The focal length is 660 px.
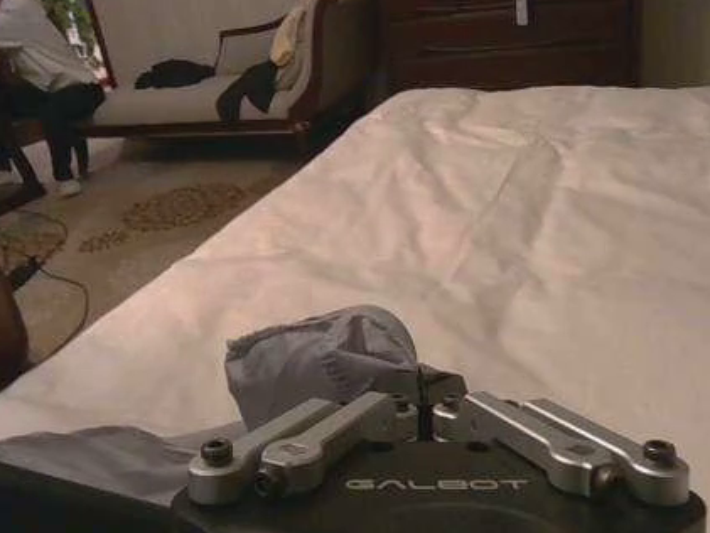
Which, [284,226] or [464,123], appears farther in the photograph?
[464,123]

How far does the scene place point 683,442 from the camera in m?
0.51

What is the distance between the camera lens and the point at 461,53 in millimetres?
3014

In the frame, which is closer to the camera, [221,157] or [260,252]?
[260,252]

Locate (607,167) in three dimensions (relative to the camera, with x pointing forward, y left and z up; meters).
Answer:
(1.036, -0.407, 0.159)

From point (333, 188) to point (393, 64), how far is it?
7.256 ft

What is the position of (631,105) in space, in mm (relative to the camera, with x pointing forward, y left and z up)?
(1333, -576, 336)

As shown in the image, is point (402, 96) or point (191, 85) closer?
point (402, 96)

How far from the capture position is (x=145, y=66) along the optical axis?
437.9cm

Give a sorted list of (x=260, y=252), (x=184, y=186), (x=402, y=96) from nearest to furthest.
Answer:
1. (x=260, y=252)
2. (x=402, y=96)
3. (x=184, y=186)

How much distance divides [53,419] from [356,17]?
115.19 inches

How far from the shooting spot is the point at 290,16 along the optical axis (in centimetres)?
309.8

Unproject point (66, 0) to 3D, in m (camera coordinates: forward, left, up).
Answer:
(5.198, 2.289, 2.115)

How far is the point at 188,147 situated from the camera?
4149mm

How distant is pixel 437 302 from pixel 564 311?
133 millimetres

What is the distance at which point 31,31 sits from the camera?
3401mm

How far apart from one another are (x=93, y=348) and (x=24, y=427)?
0.14 meters

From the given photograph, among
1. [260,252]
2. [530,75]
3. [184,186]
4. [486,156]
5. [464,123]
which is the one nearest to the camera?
[260,252]

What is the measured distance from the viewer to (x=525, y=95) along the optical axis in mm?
1520

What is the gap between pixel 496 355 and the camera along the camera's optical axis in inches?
25.26

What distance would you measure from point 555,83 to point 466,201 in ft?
7.20

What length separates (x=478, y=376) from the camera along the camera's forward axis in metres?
0.62

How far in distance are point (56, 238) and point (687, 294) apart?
9.430ft
